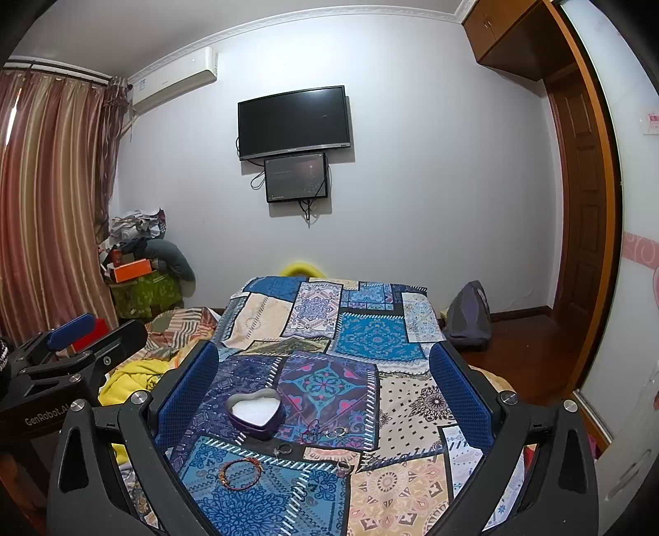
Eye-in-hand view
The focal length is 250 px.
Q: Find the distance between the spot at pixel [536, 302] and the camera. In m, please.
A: 1.57 meters
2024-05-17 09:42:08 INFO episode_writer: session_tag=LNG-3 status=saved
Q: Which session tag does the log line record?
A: LNG-3
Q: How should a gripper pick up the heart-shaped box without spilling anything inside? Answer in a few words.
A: Grip its sides gently, keep level
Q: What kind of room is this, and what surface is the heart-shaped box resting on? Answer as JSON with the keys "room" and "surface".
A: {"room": "bedroom", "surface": "bed with a patchwork-patterned cover"}
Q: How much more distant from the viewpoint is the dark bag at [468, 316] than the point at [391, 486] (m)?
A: 1.17 meters
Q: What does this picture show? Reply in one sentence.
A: A robot gripper with blue pads reaches over a bed with a patchwork-patterned cover, on which lie a heart-shaped box and some jewellery, in a room with a wall-mounted screen, striped curtains and a wooden door.
